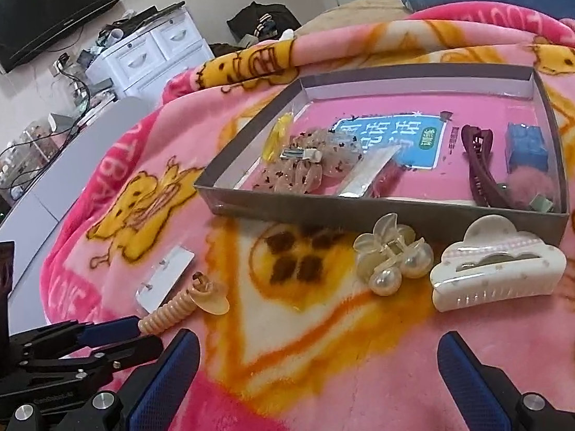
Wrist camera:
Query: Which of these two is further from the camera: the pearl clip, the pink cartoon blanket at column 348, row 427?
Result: The pearl clip
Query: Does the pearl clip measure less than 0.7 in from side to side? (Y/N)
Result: N
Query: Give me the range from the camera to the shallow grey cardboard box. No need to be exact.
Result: 8 in
